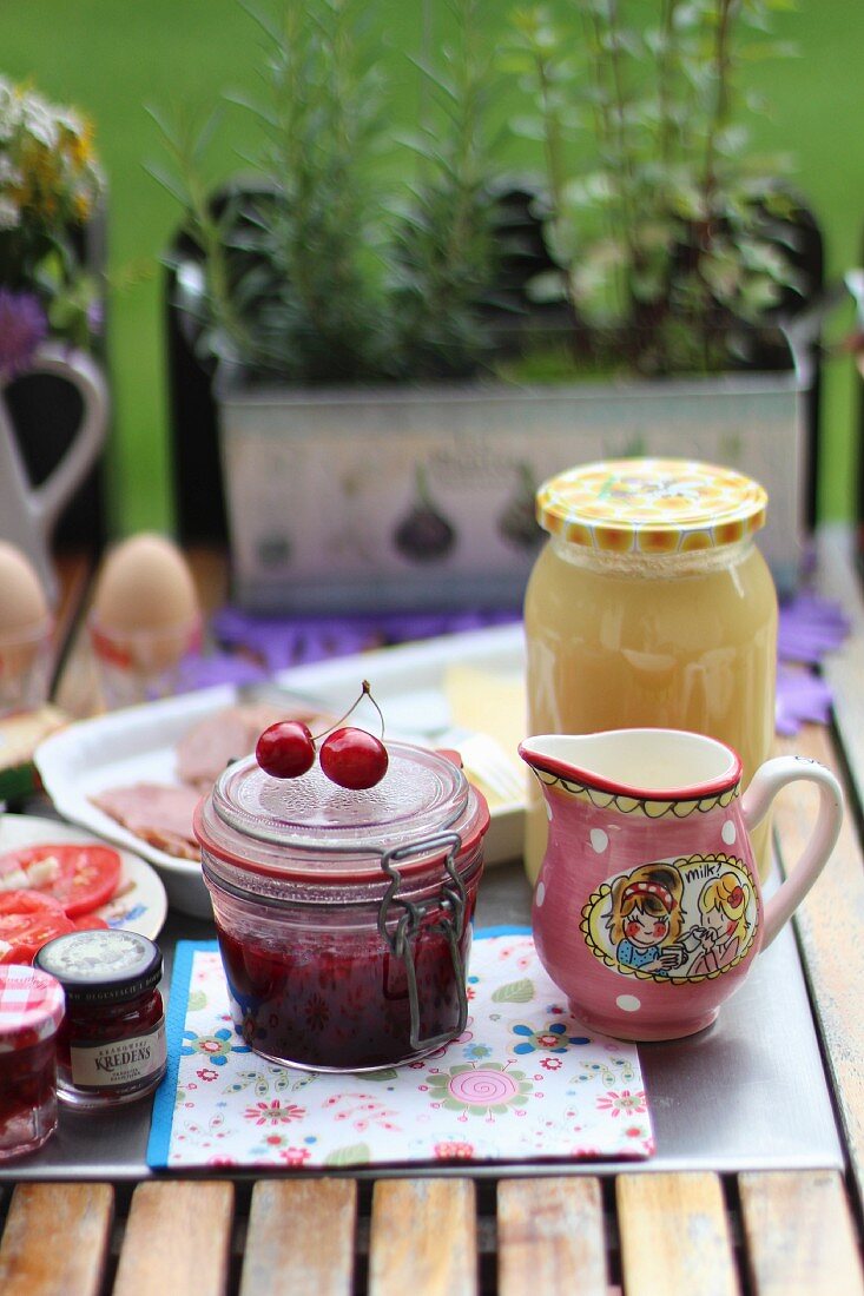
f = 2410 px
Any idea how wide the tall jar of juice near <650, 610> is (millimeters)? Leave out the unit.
91
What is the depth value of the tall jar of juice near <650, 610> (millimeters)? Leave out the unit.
876
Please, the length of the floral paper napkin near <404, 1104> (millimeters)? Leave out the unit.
163
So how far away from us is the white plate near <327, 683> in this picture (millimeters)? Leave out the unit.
1093
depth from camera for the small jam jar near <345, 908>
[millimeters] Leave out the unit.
810
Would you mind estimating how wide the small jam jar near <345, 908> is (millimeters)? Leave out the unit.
89
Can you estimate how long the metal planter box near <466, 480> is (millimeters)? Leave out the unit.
292
